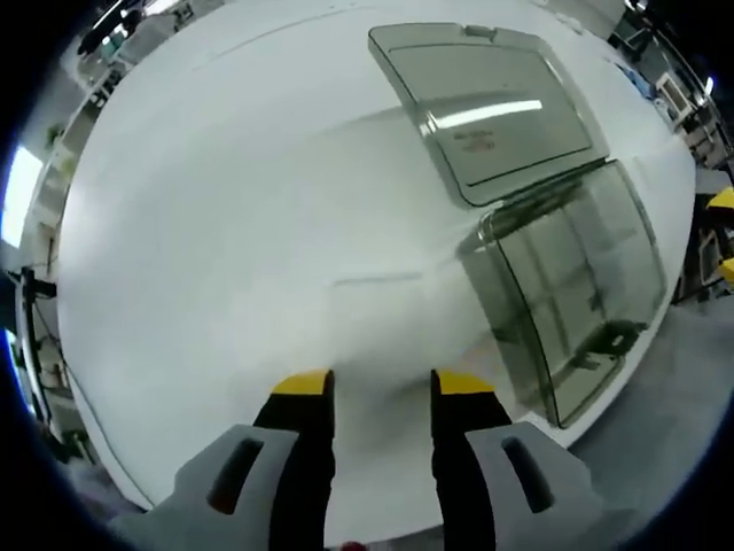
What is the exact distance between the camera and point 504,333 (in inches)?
4.58

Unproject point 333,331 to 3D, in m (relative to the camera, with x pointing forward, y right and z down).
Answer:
(0.131, -0.025, 0.036)

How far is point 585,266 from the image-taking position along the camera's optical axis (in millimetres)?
137

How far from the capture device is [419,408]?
0.123m

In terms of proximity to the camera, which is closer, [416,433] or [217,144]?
[416,433]

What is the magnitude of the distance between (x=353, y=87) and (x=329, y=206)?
0.116m

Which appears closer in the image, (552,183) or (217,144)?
(552,183)

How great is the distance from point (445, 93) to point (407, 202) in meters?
0.070

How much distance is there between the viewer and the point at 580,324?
0.129 meters

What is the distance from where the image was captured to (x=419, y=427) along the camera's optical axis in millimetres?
120

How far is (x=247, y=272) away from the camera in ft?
0.449

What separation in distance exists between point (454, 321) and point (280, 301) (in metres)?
0.101

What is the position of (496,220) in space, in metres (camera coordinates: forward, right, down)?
(0.096, 0.051, -0.020)

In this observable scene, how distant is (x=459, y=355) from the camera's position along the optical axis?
0.422 feet

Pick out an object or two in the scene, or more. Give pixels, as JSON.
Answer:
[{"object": "clear box", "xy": [568, 293]}]

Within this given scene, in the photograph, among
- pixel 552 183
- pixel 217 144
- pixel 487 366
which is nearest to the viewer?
pixel 552 183

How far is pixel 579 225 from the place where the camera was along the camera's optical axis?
14.3 centimetres
